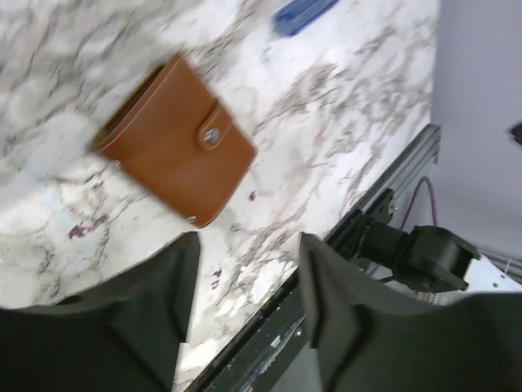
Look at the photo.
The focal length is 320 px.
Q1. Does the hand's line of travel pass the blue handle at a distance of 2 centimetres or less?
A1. no

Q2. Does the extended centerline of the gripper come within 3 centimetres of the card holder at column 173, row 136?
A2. no

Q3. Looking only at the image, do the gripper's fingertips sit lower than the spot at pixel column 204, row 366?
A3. No.

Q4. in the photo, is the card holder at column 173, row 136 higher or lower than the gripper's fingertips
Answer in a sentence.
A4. The card holder at column 173, row 136 is higher in the photo.

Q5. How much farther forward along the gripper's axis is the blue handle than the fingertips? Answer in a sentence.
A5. It's 20.6 centimetres.

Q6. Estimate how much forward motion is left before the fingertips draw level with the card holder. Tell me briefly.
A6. About 8.3 centimetres.

